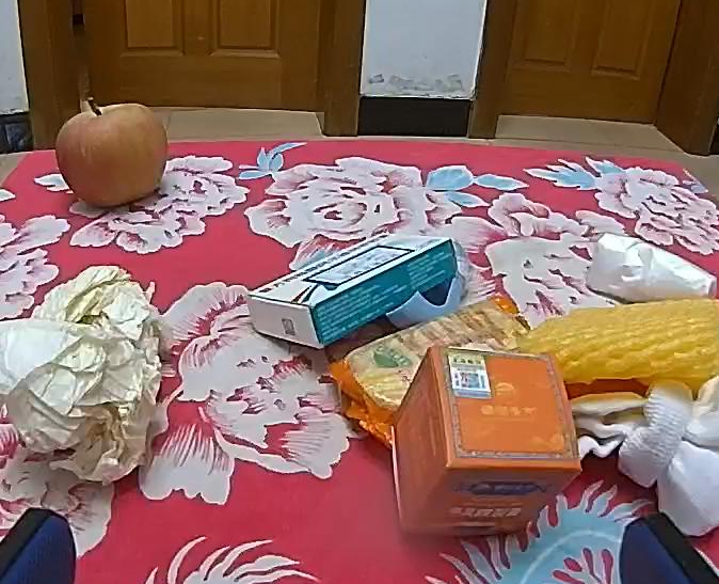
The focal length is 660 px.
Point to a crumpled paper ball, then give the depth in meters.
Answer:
(75,374), 0.190 meters

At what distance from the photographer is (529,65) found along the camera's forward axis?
83.76 inches

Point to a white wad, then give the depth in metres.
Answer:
(641, 269), 0.327 metres

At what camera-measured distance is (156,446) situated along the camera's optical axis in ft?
0.776

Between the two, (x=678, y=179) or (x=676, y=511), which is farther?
(x=678, y=179)

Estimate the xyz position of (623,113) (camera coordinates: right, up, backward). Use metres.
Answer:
(1.011, 0.692, -2.315)

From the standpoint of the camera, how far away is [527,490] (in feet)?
0.616

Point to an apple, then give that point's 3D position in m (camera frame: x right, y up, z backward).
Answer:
[110, 153], at (-0.145, 0.082, -0.359)

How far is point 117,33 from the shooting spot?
1.928 metres

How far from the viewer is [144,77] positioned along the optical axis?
78.98 inches

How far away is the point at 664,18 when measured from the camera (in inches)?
83.27

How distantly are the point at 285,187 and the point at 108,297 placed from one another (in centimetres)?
19.7

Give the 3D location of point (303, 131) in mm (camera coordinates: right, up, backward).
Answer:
(-168, 485, -1942)

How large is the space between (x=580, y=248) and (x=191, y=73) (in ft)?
6.163

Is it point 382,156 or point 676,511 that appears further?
point 382,156

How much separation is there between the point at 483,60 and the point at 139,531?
190.1 centimetres

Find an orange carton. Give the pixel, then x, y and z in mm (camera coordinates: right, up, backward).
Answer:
(482, 440), at (35, -42, -181)

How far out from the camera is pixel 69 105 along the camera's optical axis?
184.6 centimetres

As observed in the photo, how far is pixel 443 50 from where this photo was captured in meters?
1.842

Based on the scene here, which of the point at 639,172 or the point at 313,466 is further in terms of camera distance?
the point at 639,172

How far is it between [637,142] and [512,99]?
1.580ft

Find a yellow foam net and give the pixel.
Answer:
(637, 343)
